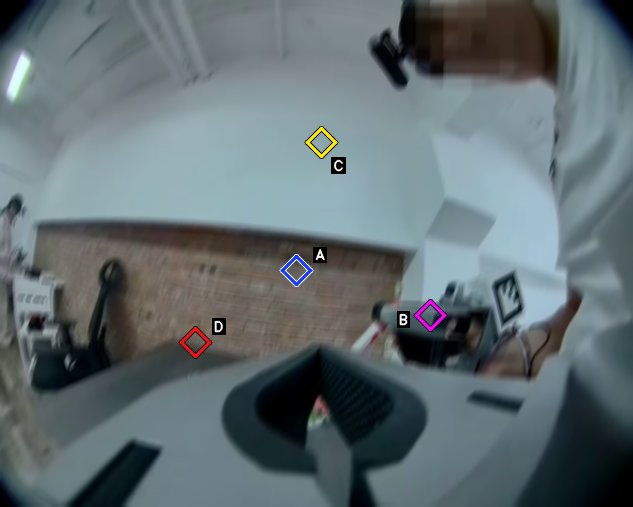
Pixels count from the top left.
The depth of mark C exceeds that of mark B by six hundred seventy-seven millimetres.
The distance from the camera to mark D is seven hundred sixty-one millimetres.
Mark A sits eight hundred sixty-four millimetres from the camera.
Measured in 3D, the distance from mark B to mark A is seven hundred forty millimetres.
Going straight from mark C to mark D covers one thousand three hundred sixteen millimetres.
